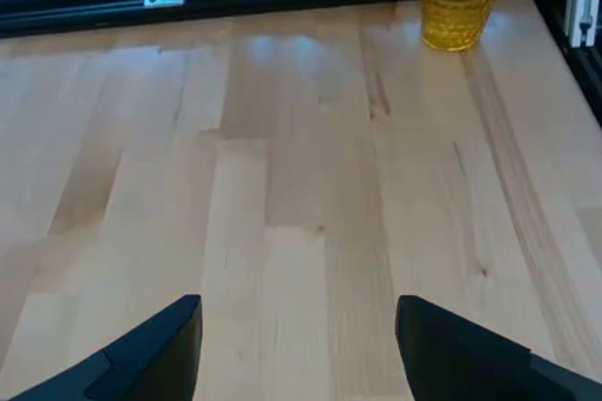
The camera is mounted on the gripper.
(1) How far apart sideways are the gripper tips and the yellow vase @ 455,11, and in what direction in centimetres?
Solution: right by 17.6
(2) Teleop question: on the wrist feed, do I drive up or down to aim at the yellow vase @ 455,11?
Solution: up
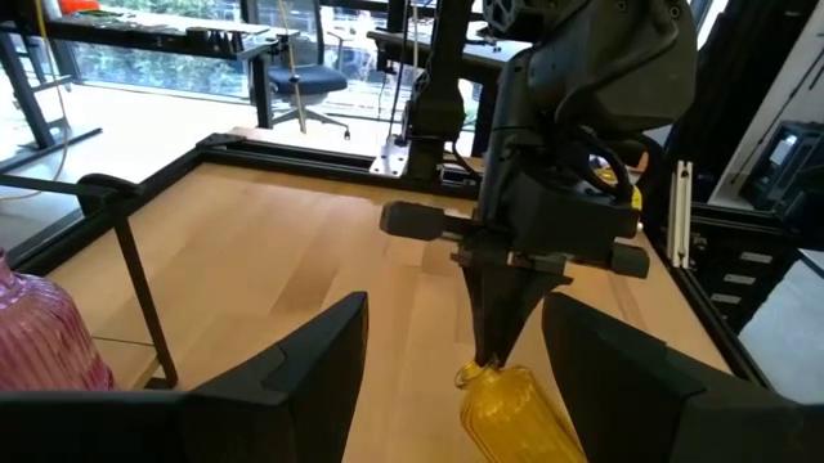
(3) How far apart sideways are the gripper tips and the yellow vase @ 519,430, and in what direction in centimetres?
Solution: right by 5.5
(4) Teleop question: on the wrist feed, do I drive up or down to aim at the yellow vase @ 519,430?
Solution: down
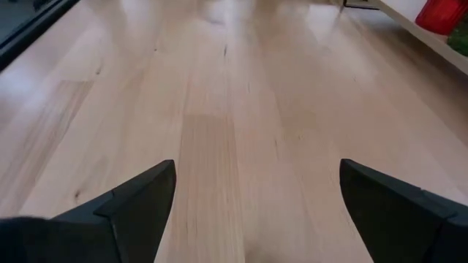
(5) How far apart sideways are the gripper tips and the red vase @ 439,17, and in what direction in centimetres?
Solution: right by 26.4
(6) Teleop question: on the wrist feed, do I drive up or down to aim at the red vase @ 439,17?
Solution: up
